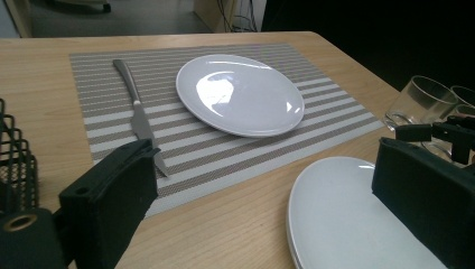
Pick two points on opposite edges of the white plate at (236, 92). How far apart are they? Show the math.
Actual size ≈ 19.8 cm
Edge pixels: (177, 77), (302, 114)
Size in pixels = √((302 - 177)² + (114 - 77)²) = 130 px
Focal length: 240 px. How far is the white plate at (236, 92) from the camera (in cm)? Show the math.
Distance from the camera = focal length × actual size / size in pixels = 240 × 19.8 / 130 = 36.6 cm
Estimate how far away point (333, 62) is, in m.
0.574
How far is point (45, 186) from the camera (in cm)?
22.5
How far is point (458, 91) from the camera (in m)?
0.400
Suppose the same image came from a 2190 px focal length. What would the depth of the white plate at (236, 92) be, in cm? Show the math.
Distance from the camera = focal length × actual size / size in pixels = 2190 × 19.8 / 130 = 333.6 cm
